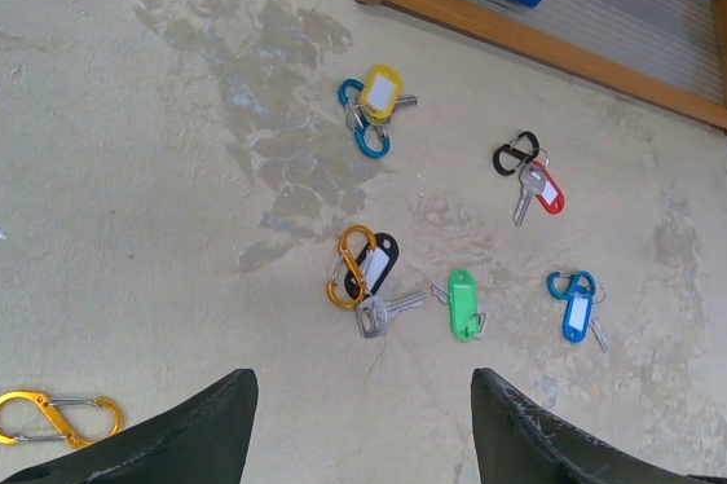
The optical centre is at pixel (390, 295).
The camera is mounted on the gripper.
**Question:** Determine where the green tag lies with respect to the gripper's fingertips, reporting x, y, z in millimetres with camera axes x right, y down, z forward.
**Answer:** (56, -18, 193)

